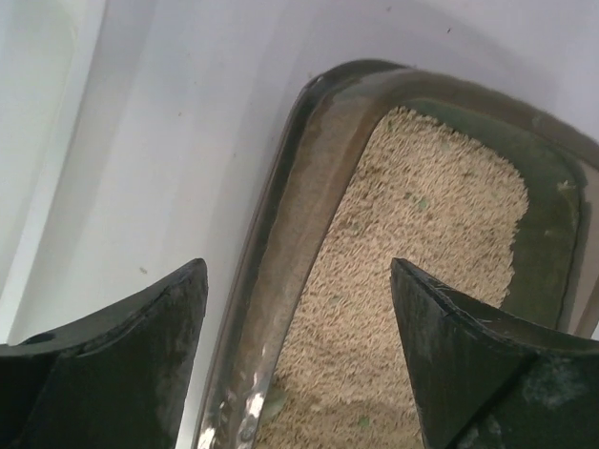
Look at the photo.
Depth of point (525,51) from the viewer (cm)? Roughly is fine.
34 cm

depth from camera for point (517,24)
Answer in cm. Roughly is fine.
34 cm

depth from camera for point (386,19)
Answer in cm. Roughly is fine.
31 cm

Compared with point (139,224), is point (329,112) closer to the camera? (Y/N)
Y

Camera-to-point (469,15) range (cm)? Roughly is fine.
33 cm

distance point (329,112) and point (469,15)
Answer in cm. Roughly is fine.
21 cm

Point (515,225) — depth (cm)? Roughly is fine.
33 cm

